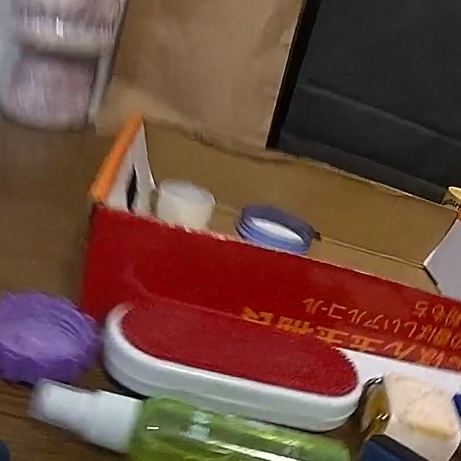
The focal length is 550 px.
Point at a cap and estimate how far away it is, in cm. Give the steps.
Pixel: (97, 417)
Edge pixels: (32, 394), (135, 428)
Size in the image = √((135 - 32)² + (428 - 394)²) = 108 px
Real size ≈ 4.4 cm
Distance from the camera = focal length × real size / size in the image = 550 × 4.4 / 108 = 22.4 cm
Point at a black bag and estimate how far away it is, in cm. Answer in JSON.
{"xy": [400, 57], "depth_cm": 55.2}
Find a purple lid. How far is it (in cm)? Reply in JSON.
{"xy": [35, 336], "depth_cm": 24.6}
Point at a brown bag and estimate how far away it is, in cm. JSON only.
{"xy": [212, 17], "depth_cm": 58.5}
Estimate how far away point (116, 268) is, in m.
0.282
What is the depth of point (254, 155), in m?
0.475
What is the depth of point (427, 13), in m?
0.525
